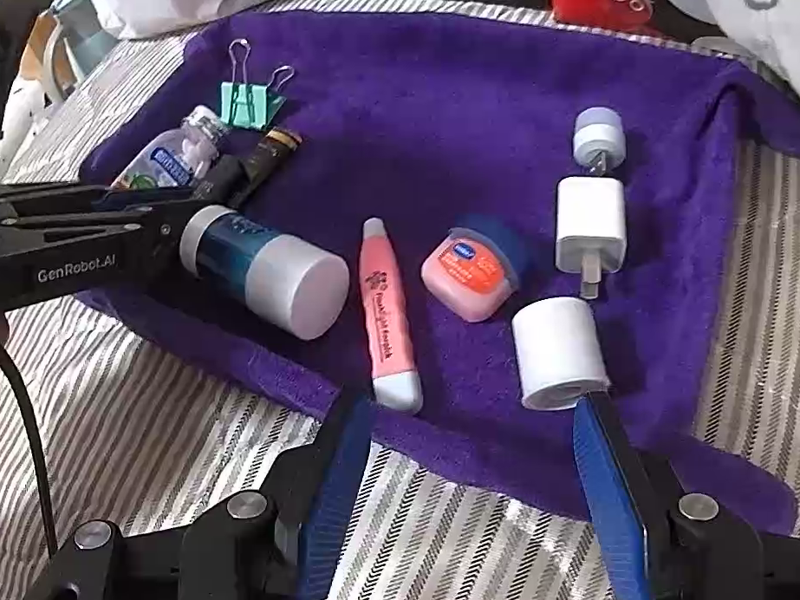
Determine the physical width of the pink jar. Report lengths in cm. Answer: 3.4 cm
Hey, which is nearer the camera, the purple towel near <426, 121> or the white roll near <556, 333>? Answer: the white roll
Teleop here, how wide is the white roll near <556, 333> so I can set the jaws, in cm? Answer: 2.7 cm
